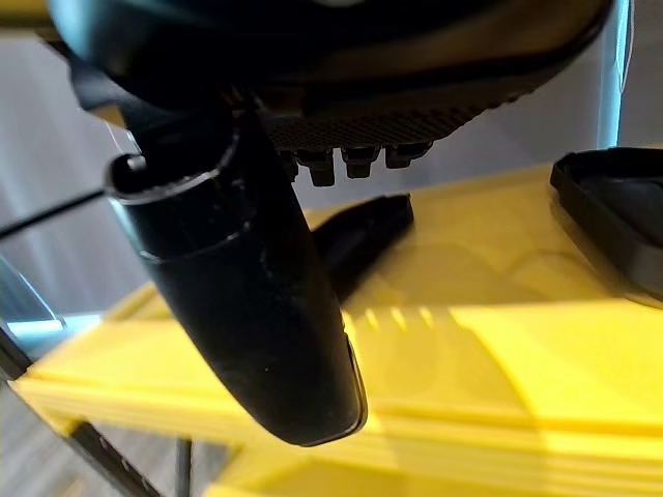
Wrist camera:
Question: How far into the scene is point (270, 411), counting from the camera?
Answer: 0.082 meters

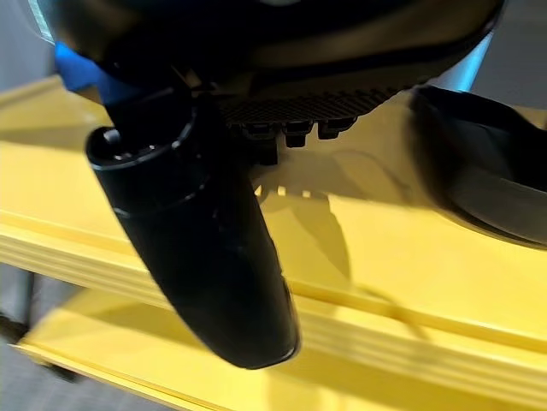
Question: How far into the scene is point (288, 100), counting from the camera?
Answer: 0.067 meters

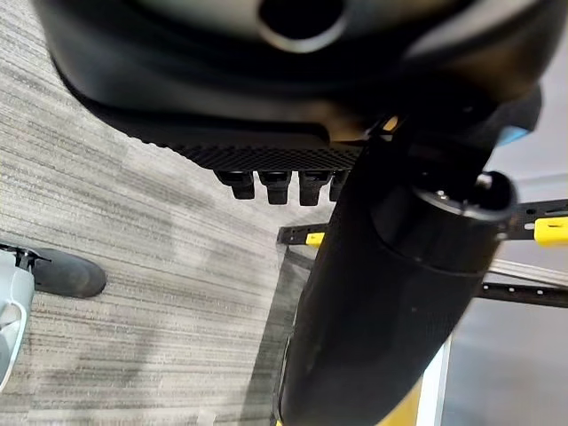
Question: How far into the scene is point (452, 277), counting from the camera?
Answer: 0.066 meters

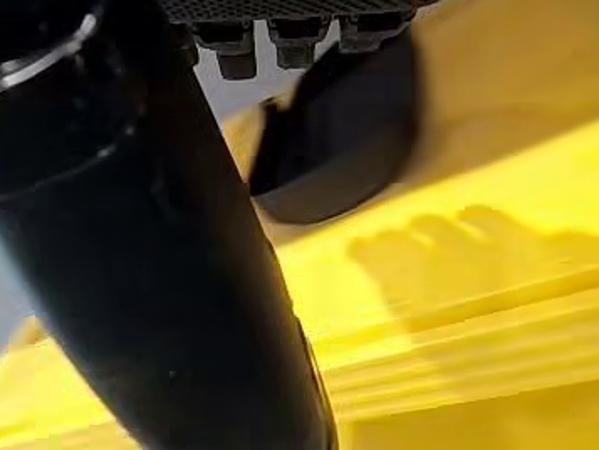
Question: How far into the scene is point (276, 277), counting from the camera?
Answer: 0.087 meters

